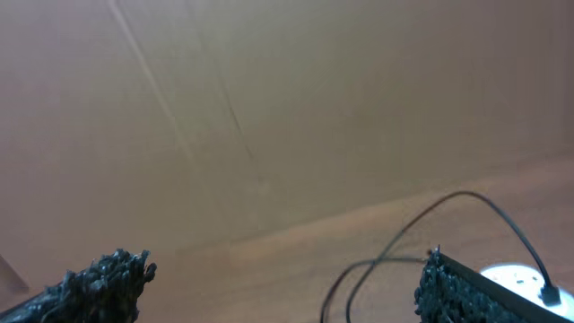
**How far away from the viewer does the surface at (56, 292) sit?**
roughly 6.3 cm

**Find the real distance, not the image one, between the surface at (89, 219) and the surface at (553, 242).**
roughly 95.7 cm

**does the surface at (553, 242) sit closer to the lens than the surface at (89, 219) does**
yes

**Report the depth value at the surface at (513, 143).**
roughly 57.7 cm

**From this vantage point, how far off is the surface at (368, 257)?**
roughly 52.1 cm

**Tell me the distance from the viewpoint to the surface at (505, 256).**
roughly 42.4 cm

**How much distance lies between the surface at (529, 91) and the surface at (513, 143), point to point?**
roughly 10.1 cm

